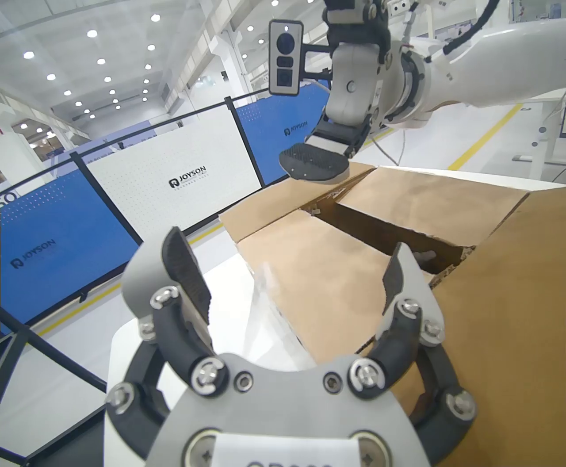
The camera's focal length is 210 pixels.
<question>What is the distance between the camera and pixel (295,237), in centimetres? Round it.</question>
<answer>about 28 cm</answer>
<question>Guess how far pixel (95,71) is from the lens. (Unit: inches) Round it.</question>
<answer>about 156 in</answer>
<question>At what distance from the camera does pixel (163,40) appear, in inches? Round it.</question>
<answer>about 166 in</answer>
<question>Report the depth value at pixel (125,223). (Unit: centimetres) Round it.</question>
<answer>about 202 cm</answer>
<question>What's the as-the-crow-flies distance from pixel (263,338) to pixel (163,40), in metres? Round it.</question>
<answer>about 6.36 m</answer>
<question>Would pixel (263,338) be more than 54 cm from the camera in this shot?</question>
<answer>no</answer>
